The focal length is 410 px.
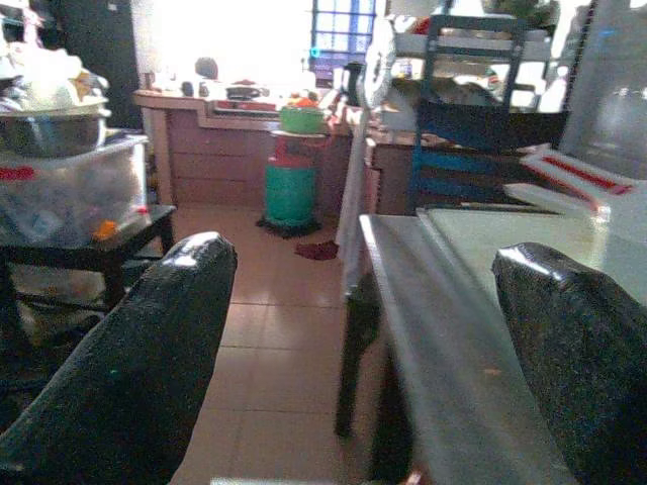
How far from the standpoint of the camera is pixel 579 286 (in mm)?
72

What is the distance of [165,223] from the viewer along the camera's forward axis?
1.311m

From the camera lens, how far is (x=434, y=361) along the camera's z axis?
0.964 ft

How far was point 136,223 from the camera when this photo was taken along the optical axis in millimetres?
1213

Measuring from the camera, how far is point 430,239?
1.611 ft

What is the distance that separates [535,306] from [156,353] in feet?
0.235

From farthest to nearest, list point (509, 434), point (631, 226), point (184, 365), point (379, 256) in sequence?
point (379, 256), point (631, 226), point (509, 434), point (184, 365)

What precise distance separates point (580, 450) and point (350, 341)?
2.910ft

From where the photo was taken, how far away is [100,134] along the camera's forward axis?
3.616ft

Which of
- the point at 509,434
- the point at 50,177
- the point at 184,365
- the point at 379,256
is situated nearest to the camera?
the point at 184,365

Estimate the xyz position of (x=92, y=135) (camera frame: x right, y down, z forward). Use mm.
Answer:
(-605, -265, 1071)

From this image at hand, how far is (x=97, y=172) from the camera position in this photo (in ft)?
3.559

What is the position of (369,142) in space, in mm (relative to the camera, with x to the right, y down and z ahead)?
(141, -292, 1273)

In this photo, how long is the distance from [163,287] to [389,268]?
0.371 m

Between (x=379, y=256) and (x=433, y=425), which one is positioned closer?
(x=433, y=425)

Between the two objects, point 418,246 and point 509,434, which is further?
point 418,246

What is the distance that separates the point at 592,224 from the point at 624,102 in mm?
885

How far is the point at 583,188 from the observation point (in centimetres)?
41.7

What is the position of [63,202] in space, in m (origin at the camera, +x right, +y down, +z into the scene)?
(-0.640, -0.085, 1.006)

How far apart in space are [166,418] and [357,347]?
905 mm

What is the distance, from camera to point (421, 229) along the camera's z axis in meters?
0.520

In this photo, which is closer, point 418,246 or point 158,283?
point 158,283

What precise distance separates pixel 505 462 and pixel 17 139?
119.4 centimetres
